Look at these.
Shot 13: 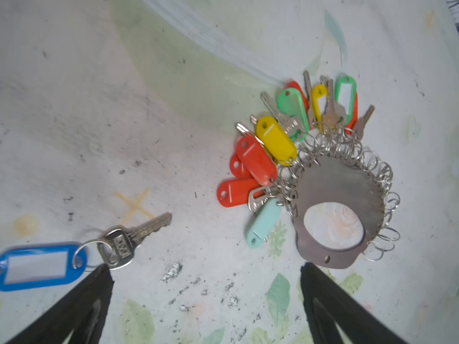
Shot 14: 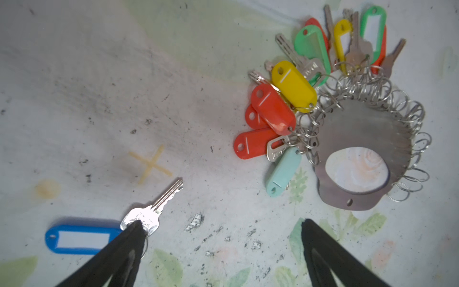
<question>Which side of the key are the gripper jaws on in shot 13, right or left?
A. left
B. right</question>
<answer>A</answer>
